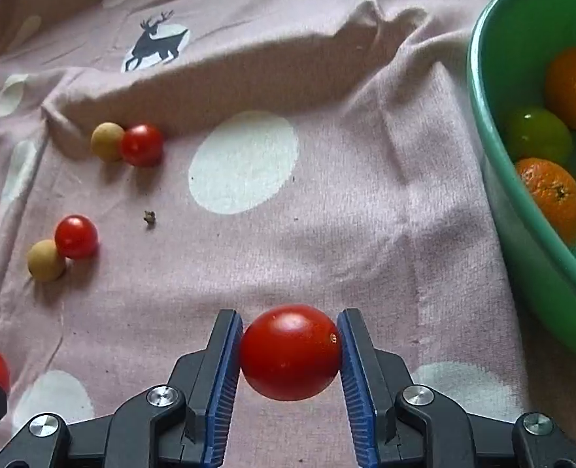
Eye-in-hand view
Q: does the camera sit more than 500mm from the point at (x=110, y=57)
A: No
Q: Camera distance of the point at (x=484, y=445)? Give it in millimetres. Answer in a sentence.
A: Seen from the camera, the point at (x=484, y=445) lies at a depth of 67mm.
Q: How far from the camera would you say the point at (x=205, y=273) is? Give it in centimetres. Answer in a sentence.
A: In this image, the depth of the point at (x=205, y=273) is roughly 20.1cm.
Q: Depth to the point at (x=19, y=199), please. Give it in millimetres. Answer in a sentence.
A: Looking through the camera, the point at (x=19, y=199) is about 233mm away.
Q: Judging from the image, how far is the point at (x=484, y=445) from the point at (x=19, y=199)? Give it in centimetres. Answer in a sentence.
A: Measured point to point, the point at (x=484, y=445) and the point at (x=19, y=199) are 28.7cm apart.
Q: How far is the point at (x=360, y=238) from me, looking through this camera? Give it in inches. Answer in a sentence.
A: The point at (x=360, y=238) lies at roughly 6.9in from the camera.
